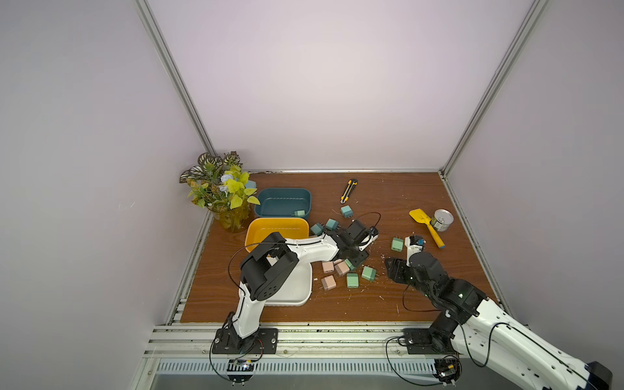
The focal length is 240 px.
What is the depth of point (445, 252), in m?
0.944
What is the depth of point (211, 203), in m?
0.910
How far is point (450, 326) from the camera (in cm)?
64.5
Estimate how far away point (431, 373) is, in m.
0.697
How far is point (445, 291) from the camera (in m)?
0.556
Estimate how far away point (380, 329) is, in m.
0.779
